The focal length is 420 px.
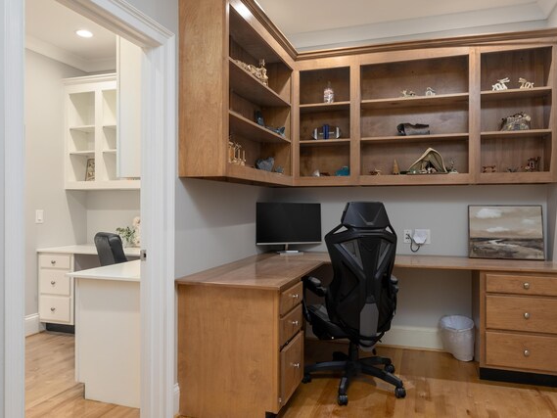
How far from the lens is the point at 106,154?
4148 millimetres

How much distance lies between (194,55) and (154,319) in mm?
1467

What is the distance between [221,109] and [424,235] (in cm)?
217

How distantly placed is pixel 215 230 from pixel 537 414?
225cm

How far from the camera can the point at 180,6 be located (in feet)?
7.74

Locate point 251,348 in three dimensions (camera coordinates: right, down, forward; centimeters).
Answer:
(-15, 75, 223)

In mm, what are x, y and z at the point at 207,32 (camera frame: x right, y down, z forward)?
(-395, -974, 2305)

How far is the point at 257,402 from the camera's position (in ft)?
7.26

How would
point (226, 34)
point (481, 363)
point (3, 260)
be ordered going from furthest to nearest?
point (481, 363), point (226, 34), point (3, 260)

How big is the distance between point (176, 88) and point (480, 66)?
2.32 metres

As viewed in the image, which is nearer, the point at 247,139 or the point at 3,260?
the point at 3,260

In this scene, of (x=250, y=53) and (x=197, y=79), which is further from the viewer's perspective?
(x=250, y=53)

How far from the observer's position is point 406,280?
364 centimetres

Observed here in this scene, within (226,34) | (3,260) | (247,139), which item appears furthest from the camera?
(247,139)

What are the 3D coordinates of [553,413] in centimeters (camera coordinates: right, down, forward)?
(161, 120, 241)

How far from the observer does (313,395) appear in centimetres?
266

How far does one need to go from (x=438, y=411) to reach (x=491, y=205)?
5.80 ft

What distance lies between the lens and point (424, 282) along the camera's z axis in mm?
3590

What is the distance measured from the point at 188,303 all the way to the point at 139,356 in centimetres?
44

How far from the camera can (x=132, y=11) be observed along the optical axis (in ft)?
6.48

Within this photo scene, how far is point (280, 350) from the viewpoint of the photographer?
2248 millimetres

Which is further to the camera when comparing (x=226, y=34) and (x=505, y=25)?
(x=505, y=25)

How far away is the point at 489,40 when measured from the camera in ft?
10.2
